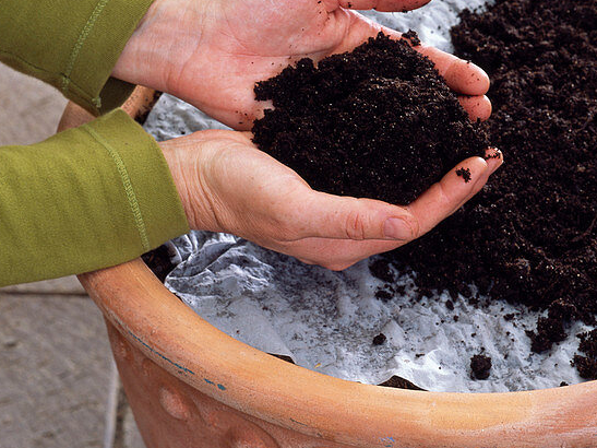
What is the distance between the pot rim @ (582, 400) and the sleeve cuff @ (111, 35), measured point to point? Approximately 362 mm
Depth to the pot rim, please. Approximately 981 mm
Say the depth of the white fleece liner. Approximately 1109 mm
